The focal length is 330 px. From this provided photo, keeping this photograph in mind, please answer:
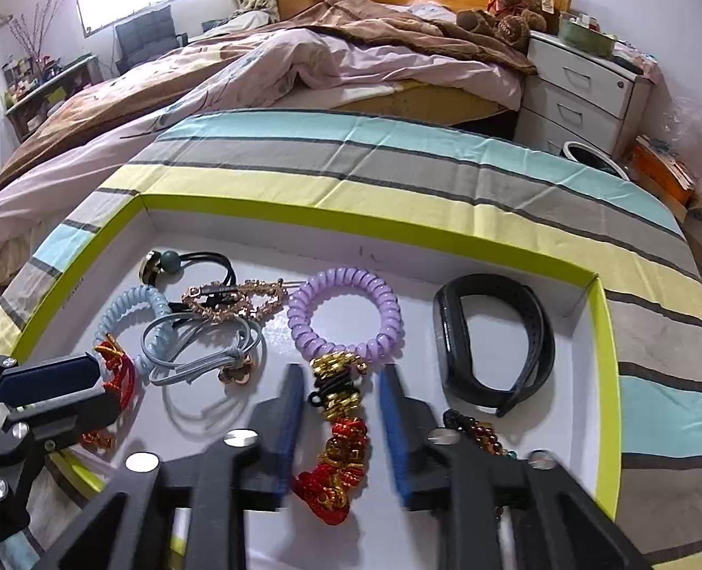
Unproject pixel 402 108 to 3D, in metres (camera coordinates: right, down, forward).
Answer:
(0.141, -0.477, 0.795)

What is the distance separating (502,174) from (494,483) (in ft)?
0.762

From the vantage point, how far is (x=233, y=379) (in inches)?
5.31

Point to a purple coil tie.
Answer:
(345, 313)

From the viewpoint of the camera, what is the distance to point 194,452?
11.4 centimetres

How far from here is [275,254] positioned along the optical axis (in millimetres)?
182

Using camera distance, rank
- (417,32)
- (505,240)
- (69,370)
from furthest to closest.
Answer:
(417,32) → (505,240) → (69,370)

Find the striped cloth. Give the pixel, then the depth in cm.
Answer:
(396,158), 24.9 cm

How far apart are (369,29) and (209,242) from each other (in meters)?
0.970

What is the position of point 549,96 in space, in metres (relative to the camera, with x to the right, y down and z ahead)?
(0.685, -0.645, 0.845)

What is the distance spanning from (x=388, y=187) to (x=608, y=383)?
18.3 centimetres

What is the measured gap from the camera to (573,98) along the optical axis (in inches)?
30.33

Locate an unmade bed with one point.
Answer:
[261,66]

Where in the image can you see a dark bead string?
[471, 429]

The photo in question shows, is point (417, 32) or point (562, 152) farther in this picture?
point (417, 32)

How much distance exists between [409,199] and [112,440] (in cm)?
22.4

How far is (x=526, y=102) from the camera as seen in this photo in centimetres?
93.7

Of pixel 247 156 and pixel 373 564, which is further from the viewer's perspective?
pixel 247 156

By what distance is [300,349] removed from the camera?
0.468ft

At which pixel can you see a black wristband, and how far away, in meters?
[498,340], 0.143 meters

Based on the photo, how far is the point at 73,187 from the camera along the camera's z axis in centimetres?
44.0

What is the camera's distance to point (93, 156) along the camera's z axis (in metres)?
0.448
